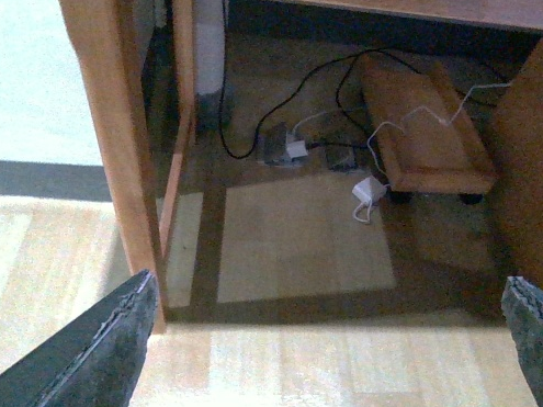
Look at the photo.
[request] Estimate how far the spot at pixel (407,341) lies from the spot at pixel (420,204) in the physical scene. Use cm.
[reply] About 35.7 cm.
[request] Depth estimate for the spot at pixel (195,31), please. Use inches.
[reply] About 34.2 in.
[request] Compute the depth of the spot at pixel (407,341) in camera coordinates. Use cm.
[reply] About 80.6 cm.
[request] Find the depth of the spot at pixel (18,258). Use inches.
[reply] About 32.3 in.
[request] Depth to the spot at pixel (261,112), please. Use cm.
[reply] About 115.1 cm.
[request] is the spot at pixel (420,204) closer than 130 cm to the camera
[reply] Yes.
